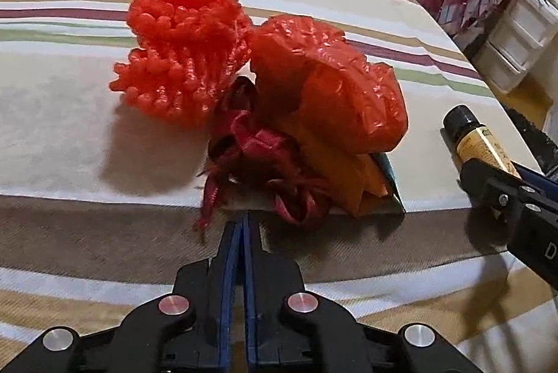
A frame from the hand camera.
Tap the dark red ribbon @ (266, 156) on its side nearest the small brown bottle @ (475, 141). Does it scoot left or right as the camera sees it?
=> left
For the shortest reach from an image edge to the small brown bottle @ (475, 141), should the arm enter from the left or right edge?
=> right
